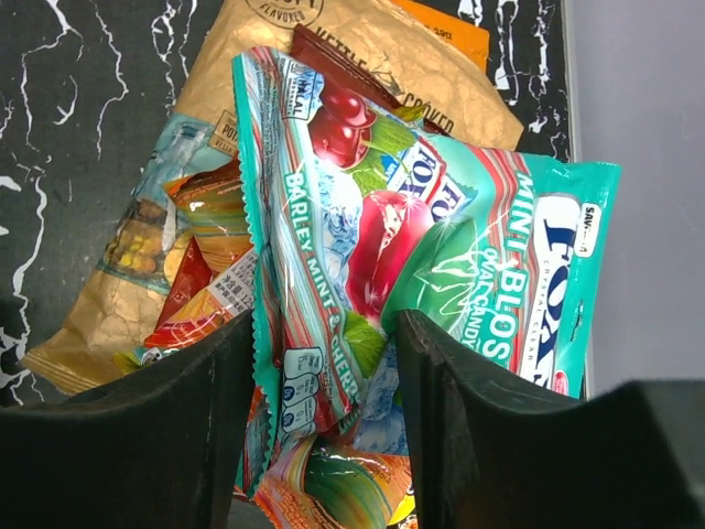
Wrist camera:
The orange pack at (229, 237): which way does the golden chip bag at (452, 77) have to move to get there, right or left?
[A] right
[B] left
B
Which vertical direction in the frame gets the orange pack at (229, 237) over to the golden chip bag at (452, 77)?
[A] down
[B] up
B
gripper moves left: farther from the teal candy pack at (441, 254)?
[A] No
[B] Yes
B
